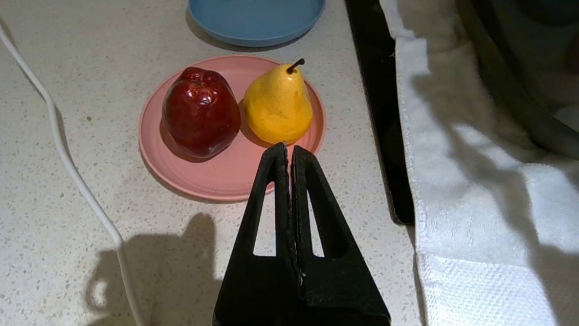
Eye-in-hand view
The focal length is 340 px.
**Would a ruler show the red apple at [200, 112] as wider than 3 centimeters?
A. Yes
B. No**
A

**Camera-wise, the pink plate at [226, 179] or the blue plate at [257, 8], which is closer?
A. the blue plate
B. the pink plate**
B

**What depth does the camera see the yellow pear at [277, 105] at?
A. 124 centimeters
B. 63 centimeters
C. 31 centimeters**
C

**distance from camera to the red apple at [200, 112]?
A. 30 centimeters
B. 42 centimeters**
A

